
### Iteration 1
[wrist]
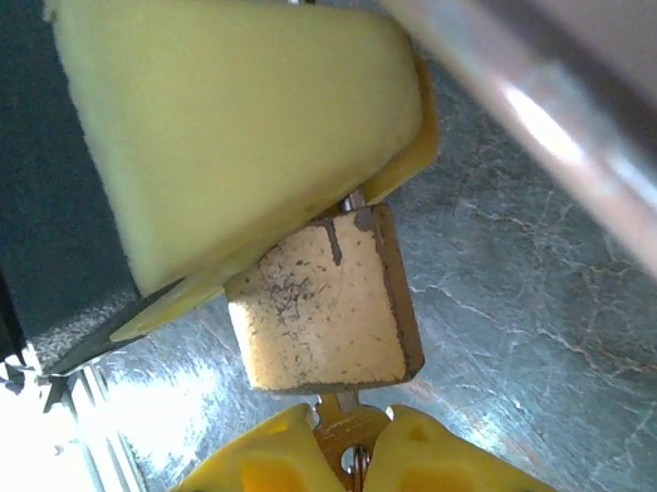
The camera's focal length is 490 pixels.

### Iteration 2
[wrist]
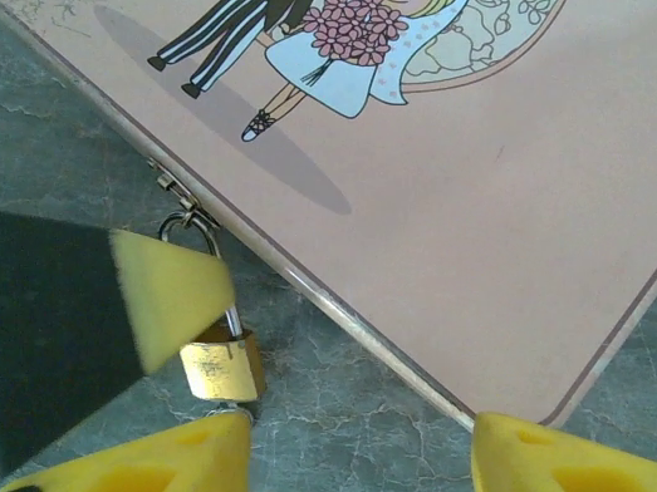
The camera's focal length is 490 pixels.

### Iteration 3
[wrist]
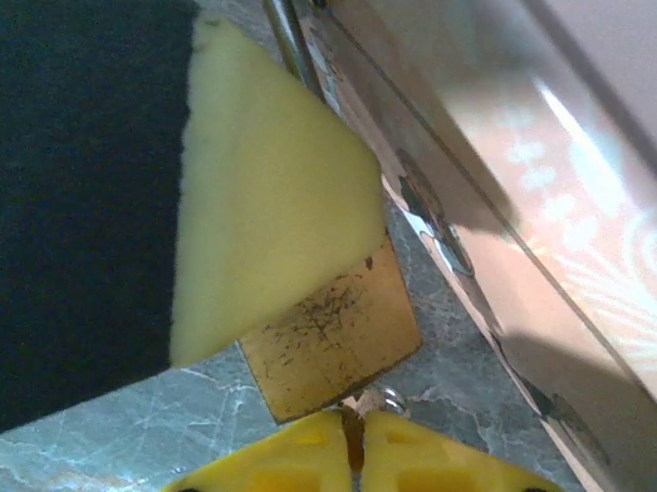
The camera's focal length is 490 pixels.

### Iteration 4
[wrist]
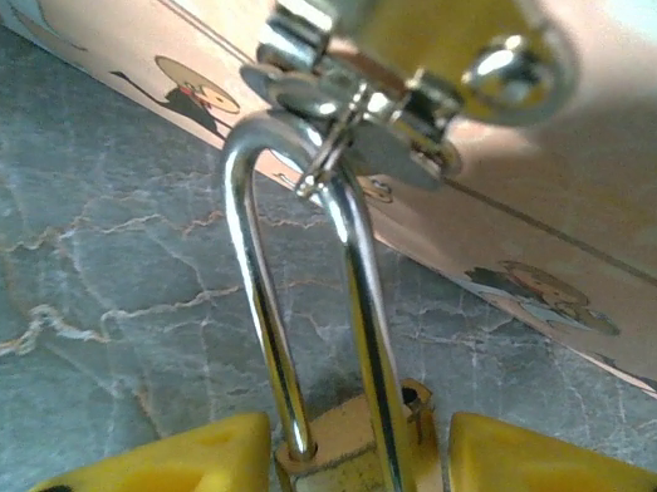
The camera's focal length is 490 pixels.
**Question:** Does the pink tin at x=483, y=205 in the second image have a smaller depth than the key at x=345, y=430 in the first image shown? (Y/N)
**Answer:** N

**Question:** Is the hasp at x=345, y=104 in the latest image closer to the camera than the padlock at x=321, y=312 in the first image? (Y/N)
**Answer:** Y

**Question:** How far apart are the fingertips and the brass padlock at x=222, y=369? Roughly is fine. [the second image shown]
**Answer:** 10 cm

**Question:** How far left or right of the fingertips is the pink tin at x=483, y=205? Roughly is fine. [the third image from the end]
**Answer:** 3 cm to the right

